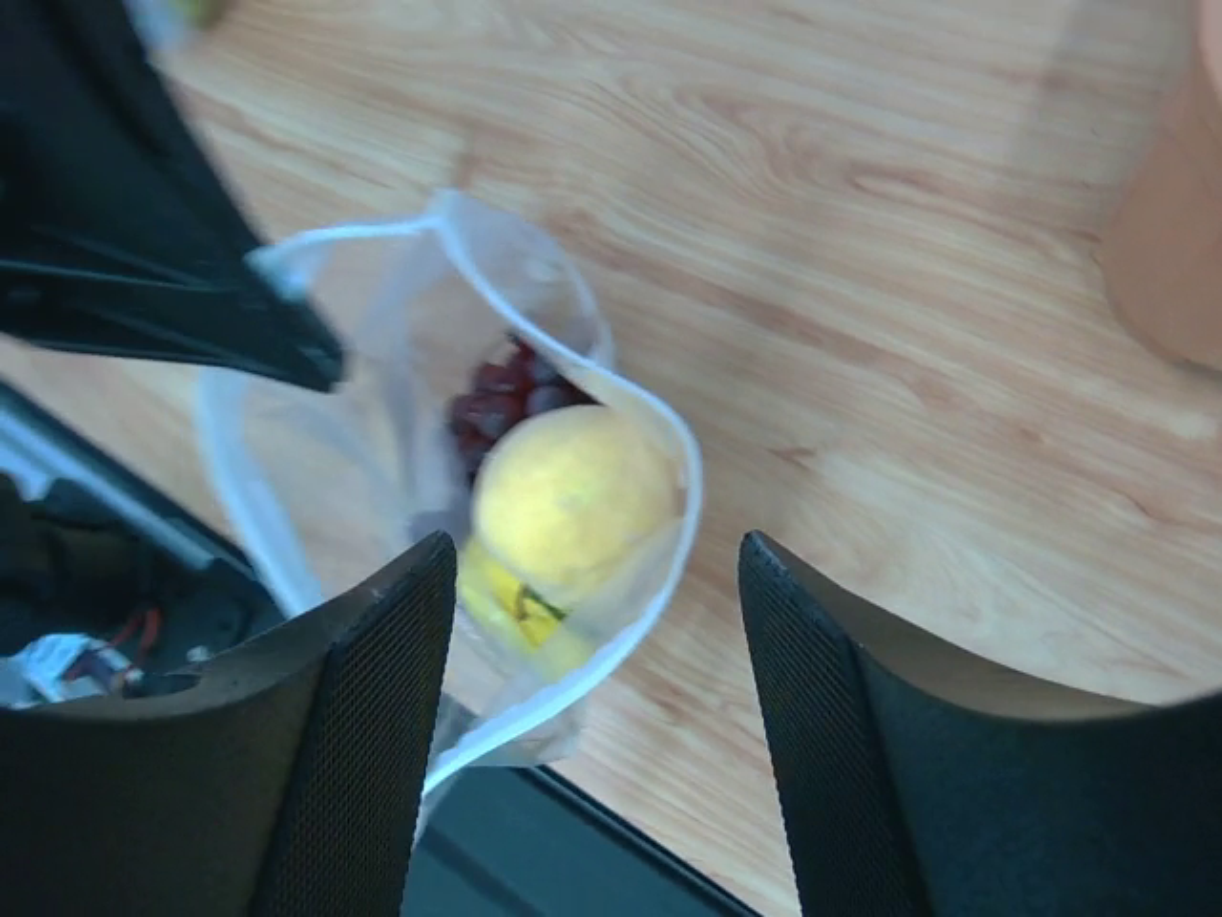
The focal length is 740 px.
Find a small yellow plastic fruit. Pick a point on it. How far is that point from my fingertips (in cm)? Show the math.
Where the fingertips would meet: at (597, 556), depth ~ 14.9 cm
Small yellow plastic fruit: at (575, 488), depth ~ 26.9 cm
Forward = object depth - fingertip depth = 26.9 - 14.9 = 12.0 cm
Right of the fingertips ~ -0.9 cm
Down from the fingertips ~ -0.8 cm
Total distance = sqrt(forward**2 + right**2 + down**2) = sqrt(12.0**2 + (-0.9)**2 + (-0.8)**2) = 12.1 cm
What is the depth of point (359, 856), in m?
0.092
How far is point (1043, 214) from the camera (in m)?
0.372
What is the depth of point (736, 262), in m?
0.413
